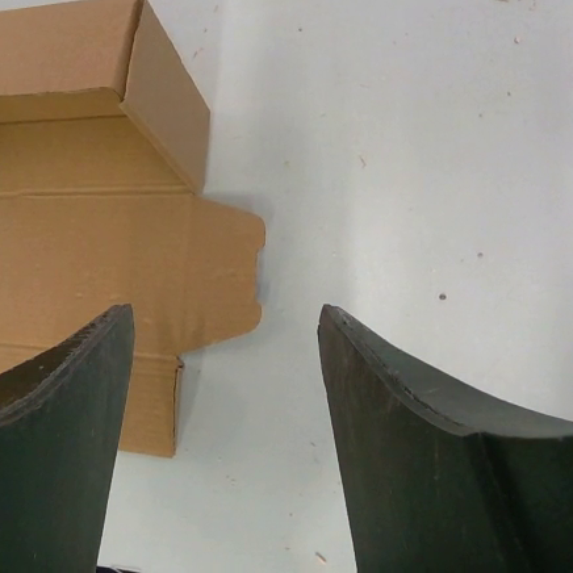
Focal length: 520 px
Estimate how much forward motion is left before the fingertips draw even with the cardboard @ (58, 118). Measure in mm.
196 mm.

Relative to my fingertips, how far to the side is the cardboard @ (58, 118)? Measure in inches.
Best guess: 4.2 in left.

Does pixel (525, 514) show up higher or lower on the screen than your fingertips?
Pixel (525, 514) is lower in the photo.

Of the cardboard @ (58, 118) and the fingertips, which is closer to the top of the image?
The cardboard @ (58, 118) is closer to the top edge than the fingertips.

